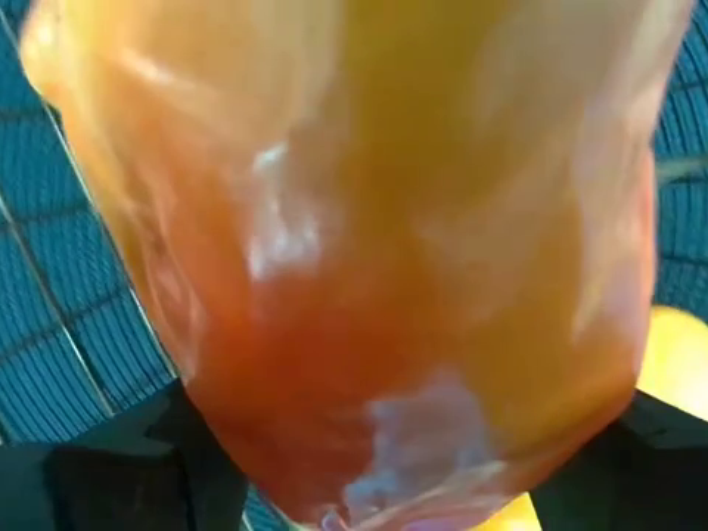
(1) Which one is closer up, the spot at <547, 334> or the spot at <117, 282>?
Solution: spot at <547, 334>
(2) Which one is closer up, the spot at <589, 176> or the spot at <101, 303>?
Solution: spot at <589, 176>
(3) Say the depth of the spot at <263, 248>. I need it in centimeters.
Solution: 6.0
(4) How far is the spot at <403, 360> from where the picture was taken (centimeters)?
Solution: 6.3
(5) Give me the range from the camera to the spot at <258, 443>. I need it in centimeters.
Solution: 7.0
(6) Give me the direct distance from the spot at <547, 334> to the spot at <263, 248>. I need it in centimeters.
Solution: 4.0
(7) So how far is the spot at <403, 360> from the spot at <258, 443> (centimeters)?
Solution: 2.6
